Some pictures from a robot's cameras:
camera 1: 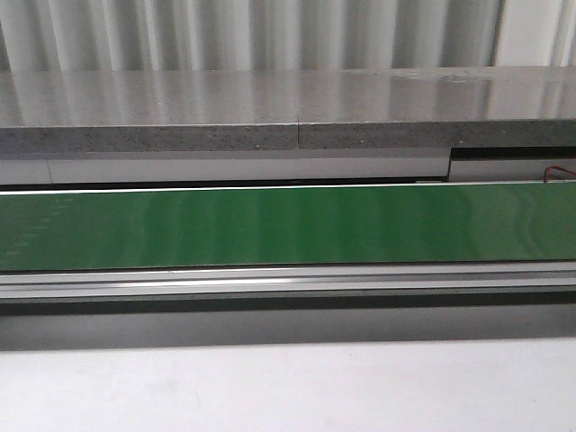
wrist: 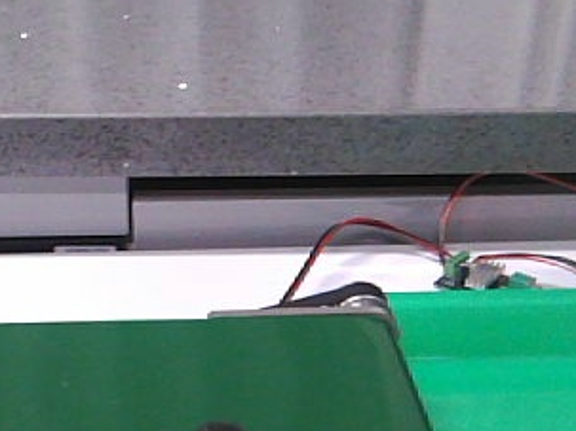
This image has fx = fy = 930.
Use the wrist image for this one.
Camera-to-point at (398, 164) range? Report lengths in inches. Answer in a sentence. In camera coordinates, the point at (398, 164) has a depth of 22.2 inches.
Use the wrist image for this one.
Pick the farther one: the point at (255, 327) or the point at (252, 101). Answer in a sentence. Out of the point at (255, 327) and the point at (252, 101), the one further from the camera is the point at (252, 101).
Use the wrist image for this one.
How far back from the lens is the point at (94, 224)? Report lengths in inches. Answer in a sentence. The image puts the point at (94, 224) at a depth of 22.9 inches.
